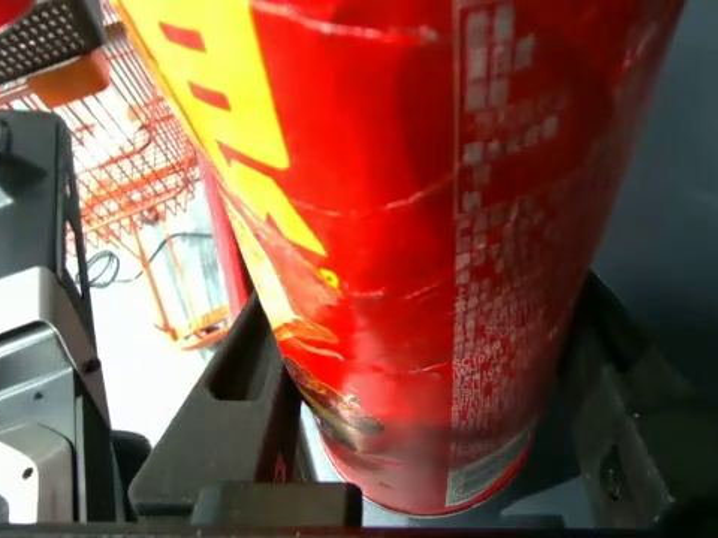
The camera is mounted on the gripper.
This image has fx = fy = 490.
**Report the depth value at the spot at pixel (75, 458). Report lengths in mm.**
326 millimetres

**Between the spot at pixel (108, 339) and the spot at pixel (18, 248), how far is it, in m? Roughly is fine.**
0.98 metres

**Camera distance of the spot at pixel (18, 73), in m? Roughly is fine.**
0.59 metres

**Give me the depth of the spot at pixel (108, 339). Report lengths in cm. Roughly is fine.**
128 centimetres

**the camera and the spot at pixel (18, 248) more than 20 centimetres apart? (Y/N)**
Y

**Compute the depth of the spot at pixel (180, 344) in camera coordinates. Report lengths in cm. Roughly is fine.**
123 centimetres

